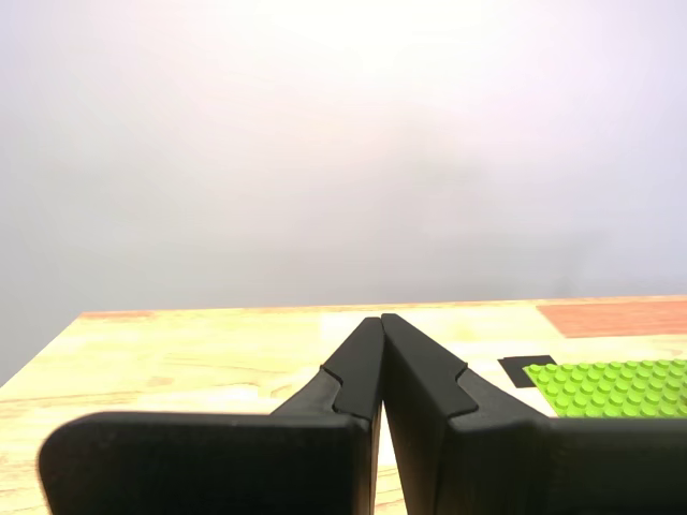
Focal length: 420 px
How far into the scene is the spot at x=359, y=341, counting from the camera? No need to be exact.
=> around 9 centimetres
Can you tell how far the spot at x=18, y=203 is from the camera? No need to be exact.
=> around 95 centimetres
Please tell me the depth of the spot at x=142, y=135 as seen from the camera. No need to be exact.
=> around 92 centimetres
